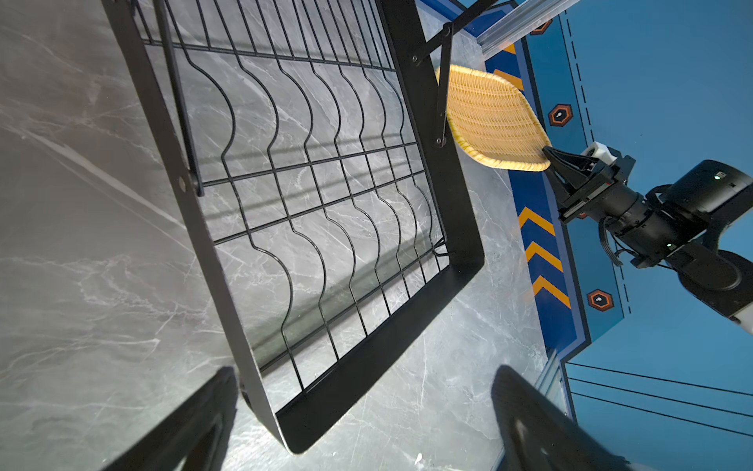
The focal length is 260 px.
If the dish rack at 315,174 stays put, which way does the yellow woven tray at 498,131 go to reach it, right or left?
Left

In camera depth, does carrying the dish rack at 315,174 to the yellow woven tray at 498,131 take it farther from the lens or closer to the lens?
Farther

